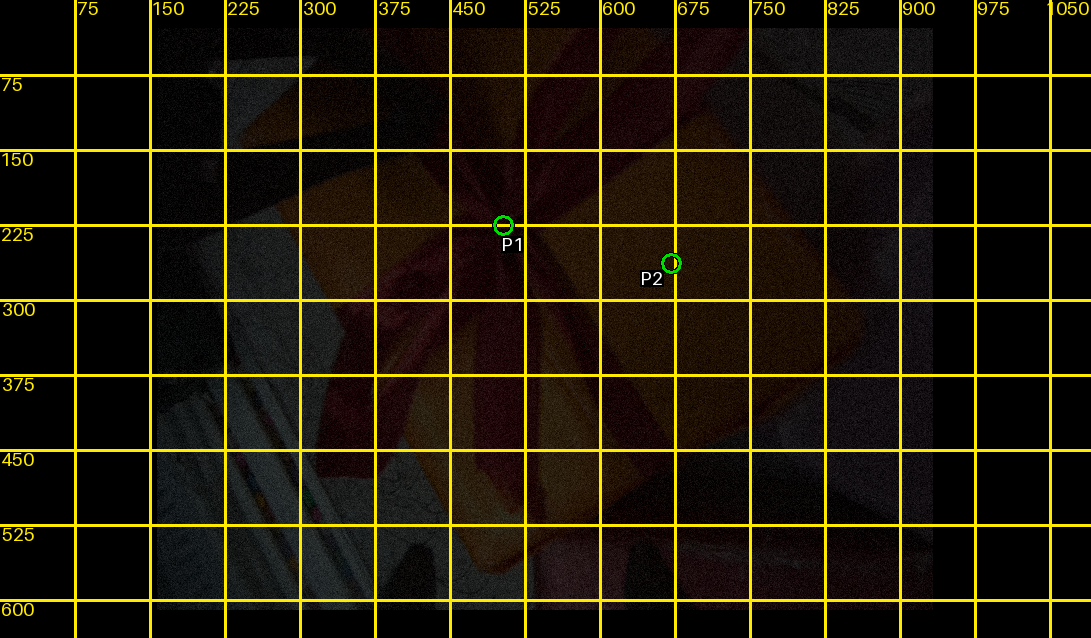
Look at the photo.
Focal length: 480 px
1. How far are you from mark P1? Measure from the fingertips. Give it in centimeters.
9.1 centimeters
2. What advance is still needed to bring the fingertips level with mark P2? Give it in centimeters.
7.2 centimeters
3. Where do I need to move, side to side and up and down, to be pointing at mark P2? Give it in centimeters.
right by 4.2 centimeters and up by 3.2 centimeters
